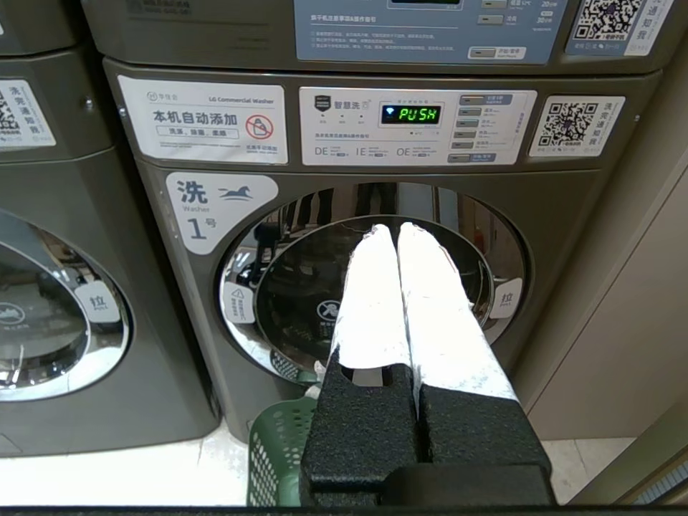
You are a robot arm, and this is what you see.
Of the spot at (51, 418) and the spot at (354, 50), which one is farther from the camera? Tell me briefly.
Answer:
The spot at (51, 418) is deeper.
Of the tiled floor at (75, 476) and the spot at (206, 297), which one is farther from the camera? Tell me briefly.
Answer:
The tiled floor at (75, 476) is deeper.
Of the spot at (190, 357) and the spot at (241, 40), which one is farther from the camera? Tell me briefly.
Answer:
The spot at (190, 357) is deeper.
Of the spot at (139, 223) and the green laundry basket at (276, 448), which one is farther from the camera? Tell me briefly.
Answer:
The green laundry basket at (276, 448) is deeper.
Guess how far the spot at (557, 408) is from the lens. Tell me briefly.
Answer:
1112 millimetres.
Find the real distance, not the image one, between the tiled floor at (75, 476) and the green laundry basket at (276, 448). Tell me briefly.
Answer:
approx 531 millimetres
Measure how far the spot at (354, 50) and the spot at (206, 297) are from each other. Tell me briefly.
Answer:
roughly 481 millimetres
